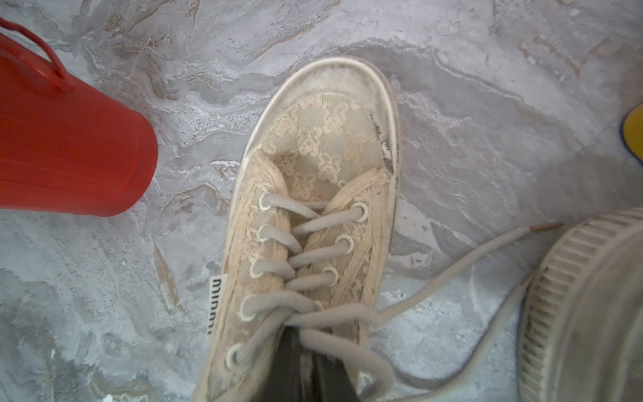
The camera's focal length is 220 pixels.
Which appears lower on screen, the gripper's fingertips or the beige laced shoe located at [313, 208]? the gripper's fingertips
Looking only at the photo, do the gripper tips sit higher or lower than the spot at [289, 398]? higher
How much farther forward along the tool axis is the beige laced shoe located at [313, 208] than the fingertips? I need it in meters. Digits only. 0.031
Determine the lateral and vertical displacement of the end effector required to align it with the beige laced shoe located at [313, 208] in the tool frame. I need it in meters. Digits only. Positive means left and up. [-0.001, +0.036]
